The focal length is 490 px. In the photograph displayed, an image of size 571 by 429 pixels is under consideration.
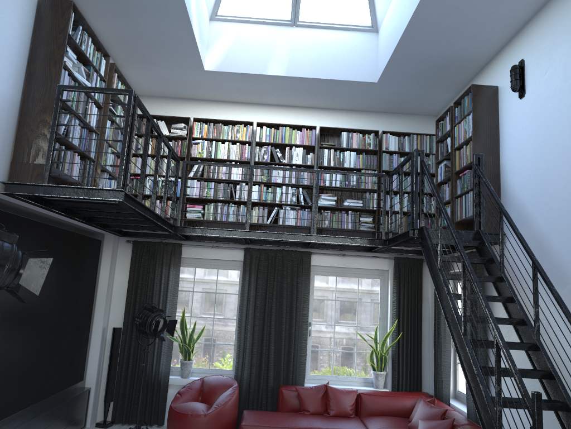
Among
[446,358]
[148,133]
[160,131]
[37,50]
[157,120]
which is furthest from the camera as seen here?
[157,120]

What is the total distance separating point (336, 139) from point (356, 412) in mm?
3719

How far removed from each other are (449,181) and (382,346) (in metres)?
2.38

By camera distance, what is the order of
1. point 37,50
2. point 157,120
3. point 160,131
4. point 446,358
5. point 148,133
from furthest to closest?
point 157,120, point 446,358, point 160,131, point 148,133, point 37,50

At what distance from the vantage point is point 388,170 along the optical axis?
22.8 feet

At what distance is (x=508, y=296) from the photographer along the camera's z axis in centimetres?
426

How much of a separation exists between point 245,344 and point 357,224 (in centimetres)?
221

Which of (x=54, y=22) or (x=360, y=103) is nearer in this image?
(x=54, y=22)

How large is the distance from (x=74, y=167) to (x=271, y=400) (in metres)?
3.93

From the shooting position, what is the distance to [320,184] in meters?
6.89

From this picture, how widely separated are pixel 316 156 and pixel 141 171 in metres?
3.26

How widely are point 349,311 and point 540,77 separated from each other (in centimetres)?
393

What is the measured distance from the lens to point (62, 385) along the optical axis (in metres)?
5.58

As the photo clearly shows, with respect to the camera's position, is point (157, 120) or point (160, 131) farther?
point (157, 120)

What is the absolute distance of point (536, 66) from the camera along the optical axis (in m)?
4.60

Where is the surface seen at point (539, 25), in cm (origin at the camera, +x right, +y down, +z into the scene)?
(237, -157, 460)

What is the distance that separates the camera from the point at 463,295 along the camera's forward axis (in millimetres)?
3807

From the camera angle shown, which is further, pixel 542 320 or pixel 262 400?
pixel 262 400

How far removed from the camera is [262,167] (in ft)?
20.4

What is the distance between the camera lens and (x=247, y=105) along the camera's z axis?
7361 mm

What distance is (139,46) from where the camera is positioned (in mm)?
5791

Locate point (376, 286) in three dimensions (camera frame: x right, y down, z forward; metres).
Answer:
(1.30, 1.32, 7.06)

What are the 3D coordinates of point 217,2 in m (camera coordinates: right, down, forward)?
(-0.86, -2.43, 6.25)
